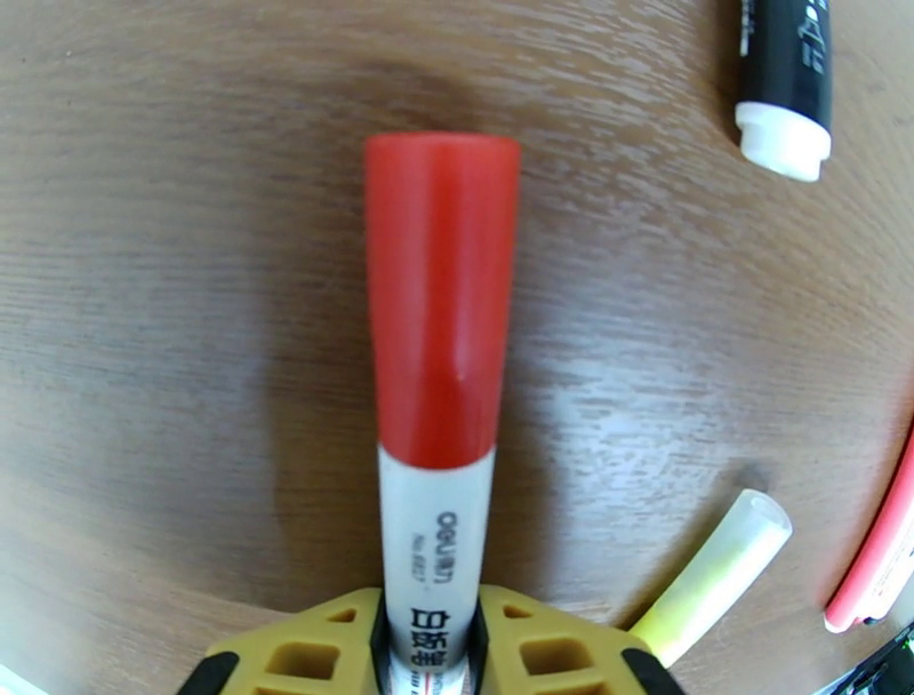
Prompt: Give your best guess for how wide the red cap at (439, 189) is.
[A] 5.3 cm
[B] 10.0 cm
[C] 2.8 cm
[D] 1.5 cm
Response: [D] 1.5 cm

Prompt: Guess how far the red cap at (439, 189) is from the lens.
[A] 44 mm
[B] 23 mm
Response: [A] 44 mm

